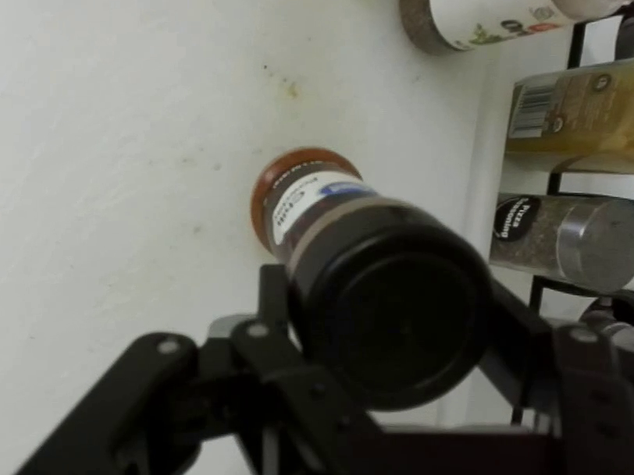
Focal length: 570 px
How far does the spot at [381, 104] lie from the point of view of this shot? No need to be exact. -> about 28cm
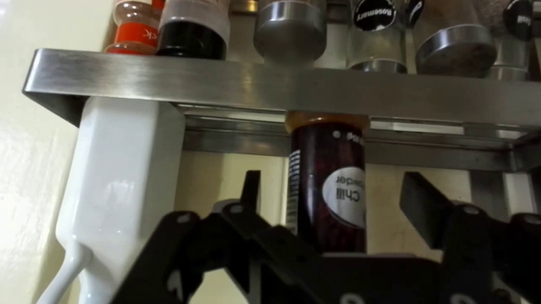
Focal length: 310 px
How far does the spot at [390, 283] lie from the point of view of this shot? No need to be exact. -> about 8cm
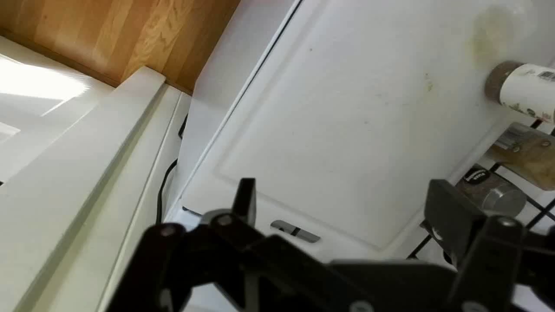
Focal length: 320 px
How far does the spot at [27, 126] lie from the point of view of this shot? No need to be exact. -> about 69cm
